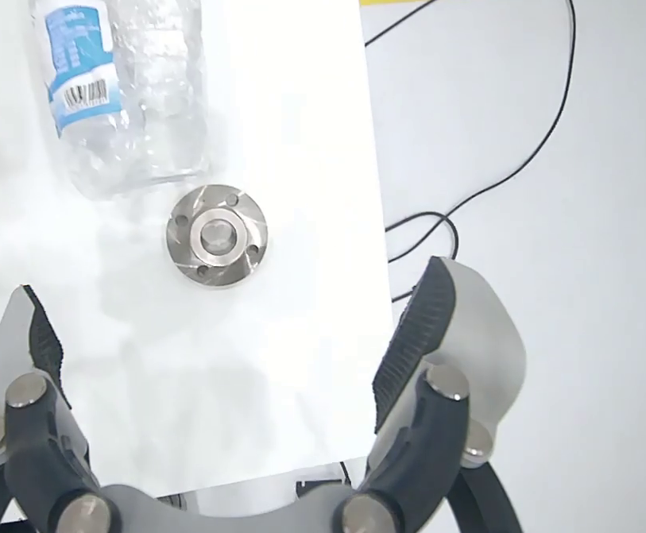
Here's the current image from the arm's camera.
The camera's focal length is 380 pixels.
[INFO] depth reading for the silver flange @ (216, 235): 19.9 cm
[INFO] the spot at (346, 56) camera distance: 22.2 cm
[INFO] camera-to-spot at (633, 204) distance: 104.4 cm
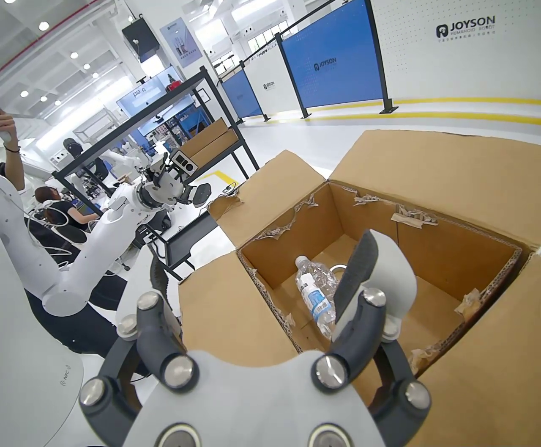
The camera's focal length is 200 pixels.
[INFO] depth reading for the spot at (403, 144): 32.4 cm
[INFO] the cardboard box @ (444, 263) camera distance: 27.5 cm
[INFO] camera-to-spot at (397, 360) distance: 7.1 cm
